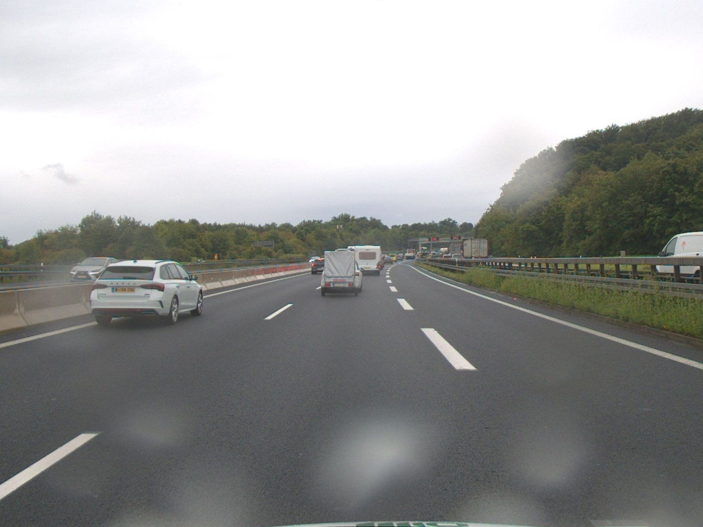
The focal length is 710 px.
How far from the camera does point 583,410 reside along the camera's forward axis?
726 centimetres

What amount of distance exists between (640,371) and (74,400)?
7.27 m

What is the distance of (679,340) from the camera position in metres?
14.2

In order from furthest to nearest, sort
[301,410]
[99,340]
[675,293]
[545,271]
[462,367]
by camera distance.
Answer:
[545,271] → [675,293] → [99,340] → [462,367] → [301,410]

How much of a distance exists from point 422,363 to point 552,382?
2215mm

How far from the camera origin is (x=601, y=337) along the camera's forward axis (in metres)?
14.2

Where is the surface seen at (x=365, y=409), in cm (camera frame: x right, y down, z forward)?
(15, 143, 735)

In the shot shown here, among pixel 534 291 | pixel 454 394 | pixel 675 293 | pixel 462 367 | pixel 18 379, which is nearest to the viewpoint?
pixel 454 394

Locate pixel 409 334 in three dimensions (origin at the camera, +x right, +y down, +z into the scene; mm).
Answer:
(1177, 1371, 14319)

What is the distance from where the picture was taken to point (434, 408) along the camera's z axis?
738cm

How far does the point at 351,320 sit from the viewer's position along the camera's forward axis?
17606mm

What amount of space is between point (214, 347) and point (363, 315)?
24.5ft

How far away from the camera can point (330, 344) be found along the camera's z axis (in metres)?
12.9

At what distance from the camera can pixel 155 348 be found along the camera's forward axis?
12.3m

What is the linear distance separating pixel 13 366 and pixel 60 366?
0.71 m

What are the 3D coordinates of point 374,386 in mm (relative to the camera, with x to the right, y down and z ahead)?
(276, 1422, 8615)

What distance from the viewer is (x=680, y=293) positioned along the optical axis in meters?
15.2

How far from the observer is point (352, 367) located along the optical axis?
10.1 meters

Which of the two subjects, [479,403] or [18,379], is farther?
[18,379]

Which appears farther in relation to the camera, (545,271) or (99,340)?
(545,271)

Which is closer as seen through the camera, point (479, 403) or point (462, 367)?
point (479, 403)

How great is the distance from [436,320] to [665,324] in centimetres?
547

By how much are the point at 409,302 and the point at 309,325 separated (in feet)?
30.5
